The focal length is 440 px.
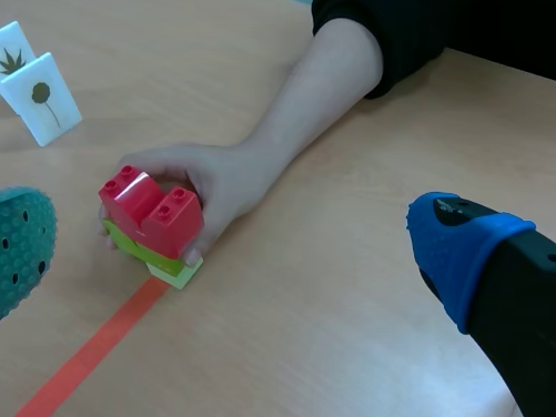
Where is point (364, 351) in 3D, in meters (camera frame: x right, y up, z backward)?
(0.066, -0.109, -0.335)

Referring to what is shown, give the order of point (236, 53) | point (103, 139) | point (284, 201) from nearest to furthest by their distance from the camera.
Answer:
point (284, 201) → point (103, 139) → point (236, 53)

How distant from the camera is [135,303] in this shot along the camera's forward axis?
1.177 ft

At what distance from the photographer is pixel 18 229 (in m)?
0.10

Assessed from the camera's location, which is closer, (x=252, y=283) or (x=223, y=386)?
(x=223, y=386)

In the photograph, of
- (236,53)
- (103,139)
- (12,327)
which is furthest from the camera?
(236,53)

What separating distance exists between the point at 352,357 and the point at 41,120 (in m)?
0.39

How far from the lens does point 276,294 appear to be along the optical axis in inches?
14.42

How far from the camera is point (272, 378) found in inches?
12.70

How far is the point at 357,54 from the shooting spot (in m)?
0.45

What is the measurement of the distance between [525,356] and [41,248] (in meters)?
0.11

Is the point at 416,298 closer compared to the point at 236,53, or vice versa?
the point at 416,298

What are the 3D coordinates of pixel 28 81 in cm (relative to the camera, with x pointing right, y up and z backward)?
(-25.0, 12.7, -42.5)

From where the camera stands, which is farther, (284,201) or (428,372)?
(284,201)

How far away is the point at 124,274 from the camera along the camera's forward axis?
376mm

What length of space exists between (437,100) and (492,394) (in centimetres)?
35.2

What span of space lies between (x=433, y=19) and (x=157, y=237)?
1.292 feet

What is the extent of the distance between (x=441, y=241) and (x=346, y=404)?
249 millimetres

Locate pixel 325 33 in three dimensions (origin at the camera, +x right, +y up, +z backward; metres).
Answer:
(0.051, 0.188, -0.461)

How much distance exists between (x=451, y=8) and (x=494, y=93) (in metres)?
0.12

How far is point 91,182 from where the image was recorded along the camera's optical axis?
44.3 centimetres

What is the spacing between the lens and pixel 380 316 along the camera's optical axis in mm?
353

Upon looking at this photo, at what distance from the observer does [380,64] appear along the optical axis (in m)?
0.47
